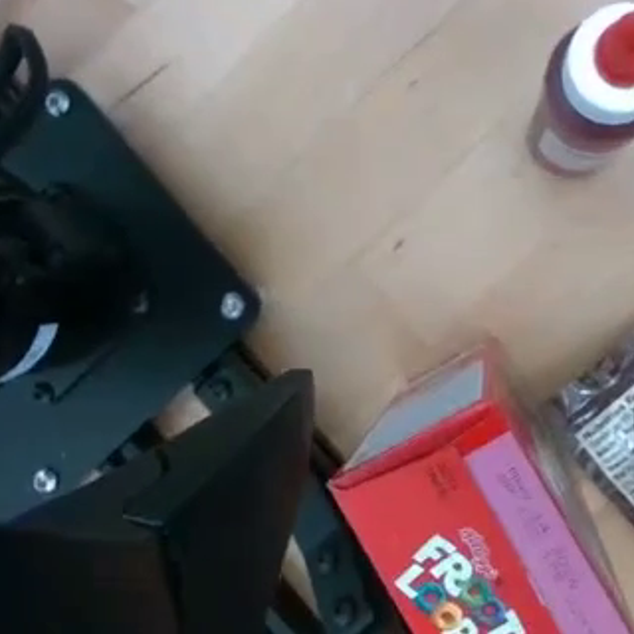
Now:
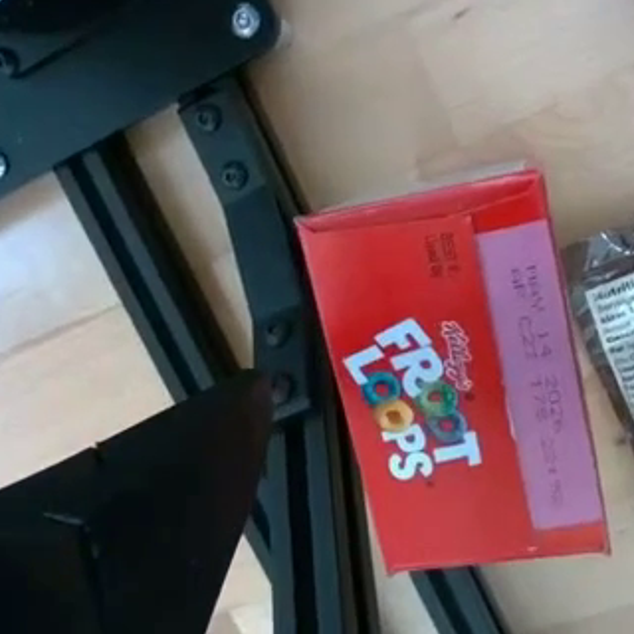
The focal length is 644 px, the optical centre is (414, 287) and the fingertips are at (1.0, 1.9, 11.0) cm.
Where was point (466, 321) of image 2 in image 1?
[477, 523]
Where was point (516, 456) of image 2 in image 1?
[552, 620]
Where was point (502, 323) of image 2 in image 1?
[505, 517]
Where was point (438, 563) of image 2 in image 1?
out of view
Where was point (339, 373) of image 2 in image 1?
[394, 594]
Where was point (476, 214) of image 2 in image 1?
[458, 443]
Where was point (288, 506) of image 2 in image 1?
out of view
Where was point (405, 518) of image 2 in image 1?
out of view
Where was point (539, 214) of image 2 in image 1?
[505, 428]
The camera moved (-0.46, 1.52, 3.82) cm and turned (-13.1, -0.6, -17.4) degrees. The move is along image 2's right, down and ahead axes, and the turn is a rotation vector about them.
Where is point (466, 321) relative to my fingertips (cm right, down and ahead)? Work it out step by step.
In image 1: (477, 523)
Lens distortion: small
With the camera's turn undone = (477, 523) rotated by (13.1, 0.6, 17.4) degrees = (432, 377)
Shift in y = 377 - 321 = 56 px
Pixels from centre = 377 - 287 = 90 px
Depth = (focal length · move down - pixels from centre · move ahead) / shift = (644 · 1.52 - 90 · 3.82) / 56 = (978.88 - 343.8) / 56 = 635.08 / 56 = 11.3 cm
Right of the camera = (x - centre x) · depth / focal length = (466 - 414) · 11.3 / 644 = 0.9 cm
Down from the camera = (y - centre y) · depth / focal length = (321 - 287) · 11.3 / 644 = 0.6 cm
From the fingertips = (right, down, depth) - fingertips = (0.9, 0.6, 11.3) - (1.0, 1.9, 11.0) = (-0.1, -1.3, 0.3) cm
Would the fingertips close on that exact spot? maybe
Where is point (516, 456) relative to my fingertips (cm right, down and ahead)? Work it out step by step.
In image 1: (552, 620)
Lens distortion: small
With the camera's turn undone = (552, 620) rotated by (13.1, 0.6, 17.4) degrees = (471, 476)
Shift in x = 471 - 516 = -45 px
Pixels from centre = 471 - 414 = 57 px
Depth = (focal length · move right - pixels from centre · move ahead) / shift = (644 · (-0.46) - 57 · 3.82) / (-45) = (-296.24 - 217.74) / (-45) = -513.98 / (-45) = 11.4 cm
Right of the camera = (x - centre x) · depth / focal length = (516 - 414) · 11.4 / 644 = 1.8 cm
Down from the camera = (y - centre y) · depth / focal length = (456 - 287) · 11.4 / 644 = 3.0 cm
From the fingertips = (right, down, depth) - fingertips = (1.8, 3.0, 11.4) - (1.0, 1.9, 11.0) = (0.8, 1.1, 0.4) cm
Would the fingertips close on that exact spot? maybe
